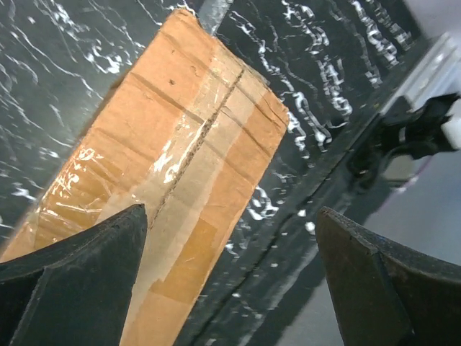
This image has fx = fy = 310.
> How far would my fingertips travel in a straight line to get to the box at pixel (173, 153) in inches?
Close to 3.5 in.
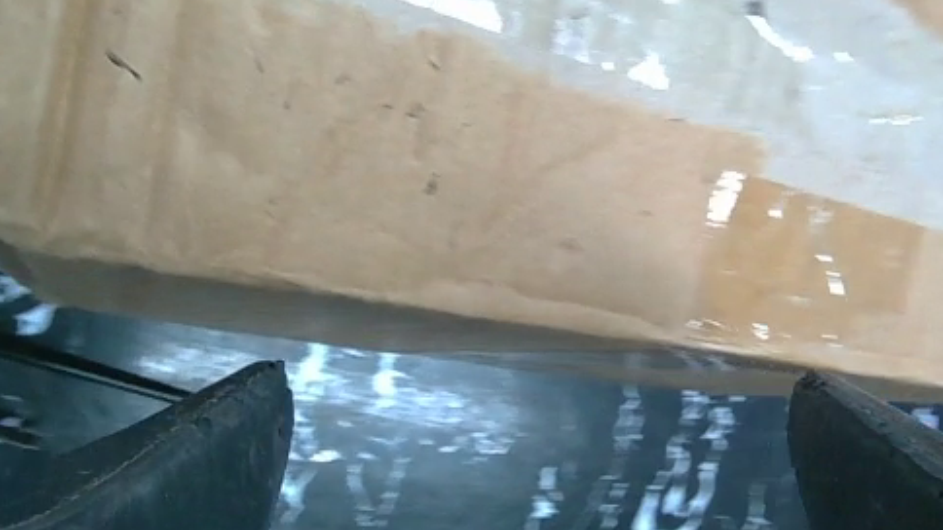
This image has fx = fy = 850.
> How far would my fingertips travel in a straight line to get to the box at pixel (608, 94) in inches?
Close to 2.2 in.
